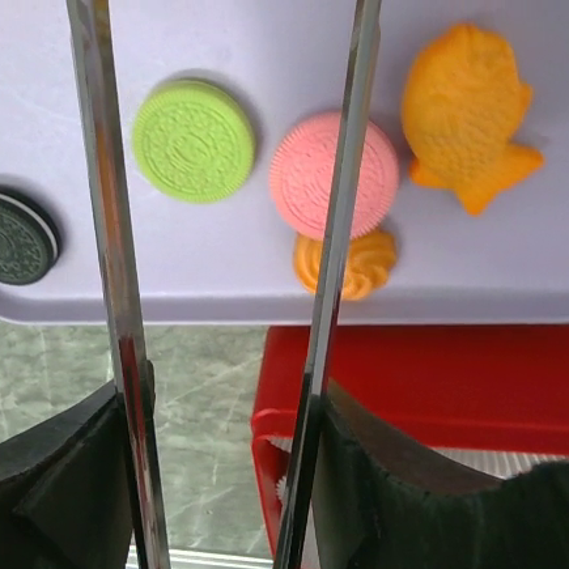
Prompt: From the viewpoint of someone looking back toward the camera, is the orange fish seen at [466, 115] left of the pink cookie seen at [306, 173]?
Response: yes

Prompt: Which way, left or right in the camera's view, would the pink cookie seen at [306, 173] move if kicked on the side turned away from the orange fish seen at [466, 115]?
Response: right

